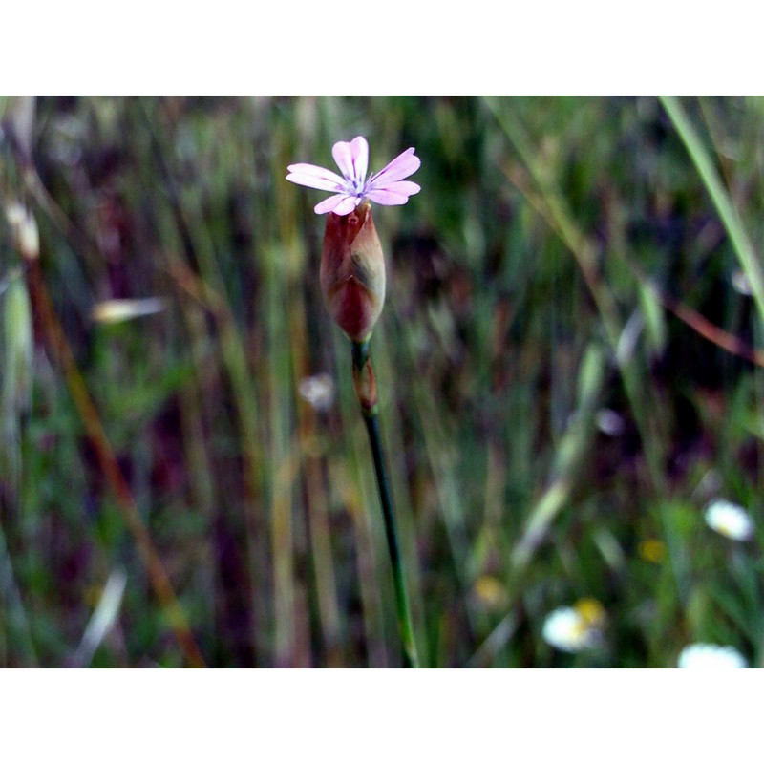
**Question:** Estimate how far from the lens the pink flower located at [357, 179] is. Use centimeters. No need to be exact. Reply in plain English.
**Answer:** Roughly 11 cm.

